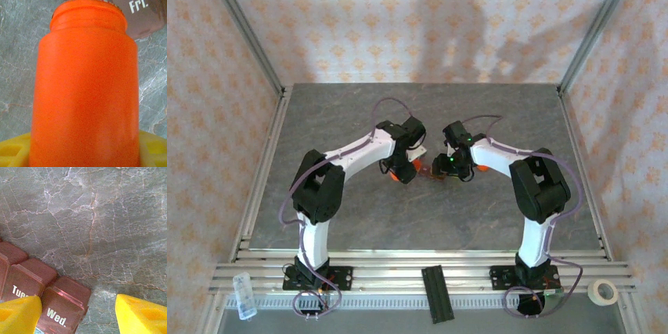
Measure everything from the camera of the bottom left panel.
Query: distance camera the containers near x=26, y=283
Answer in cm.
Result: 8.7
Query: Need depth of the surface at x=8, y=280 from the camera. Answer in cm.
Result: 9.2
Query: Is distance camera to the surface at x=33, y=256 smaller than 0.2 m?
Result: yes
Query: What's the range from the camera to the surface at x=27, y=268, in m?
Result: 0.090
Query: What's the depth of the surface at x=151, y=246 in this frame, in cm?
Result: 8.3
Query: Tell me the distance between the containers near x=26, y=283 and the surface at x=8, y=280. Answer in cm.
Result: 1.5
